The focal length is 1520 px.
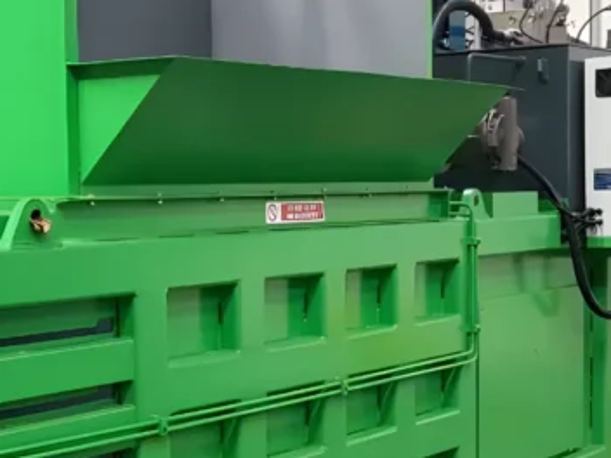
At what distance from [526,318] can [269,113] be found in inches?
77.0

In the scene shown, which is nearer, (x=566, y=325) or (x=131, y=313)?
(x=131, y=313)

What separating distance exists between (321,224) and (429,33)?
0.77 meters

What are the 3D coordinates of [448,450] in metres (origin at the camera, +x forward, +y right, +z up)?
(4.92, 0.46, -0.71)

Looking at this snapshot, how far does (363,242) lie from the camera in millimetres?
4431

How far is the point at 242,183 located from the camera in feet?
13.1

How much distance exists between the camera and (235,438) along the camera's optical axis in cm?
387

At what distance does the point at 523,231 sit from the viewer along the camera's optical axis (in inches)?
214

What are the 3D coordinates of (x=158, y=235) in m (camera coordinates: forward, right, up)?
(3.68, -0.36, -0.01)

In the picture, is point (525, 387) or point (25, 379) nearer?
point (25, 379)

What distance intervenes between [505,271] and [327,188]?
1257 mm

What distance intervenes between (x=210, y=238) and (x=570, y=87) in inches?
92.7

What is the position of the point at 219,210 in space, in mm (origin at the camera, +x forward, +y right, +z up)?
(3891, -221, 46)

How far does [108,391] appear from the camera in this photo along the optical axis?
349cm

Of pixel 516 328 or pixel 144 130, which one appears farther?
pixel 516 328

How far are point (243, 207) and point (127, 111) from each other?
2.19 feet

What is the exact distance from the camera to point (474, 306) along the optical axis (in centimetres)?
499

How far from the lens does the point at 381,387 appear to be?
15.0ft

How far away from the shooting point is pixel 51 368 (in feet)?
10.6

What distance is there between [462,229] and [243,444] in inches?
54.8

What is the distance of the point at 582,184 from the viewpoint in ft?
19.0
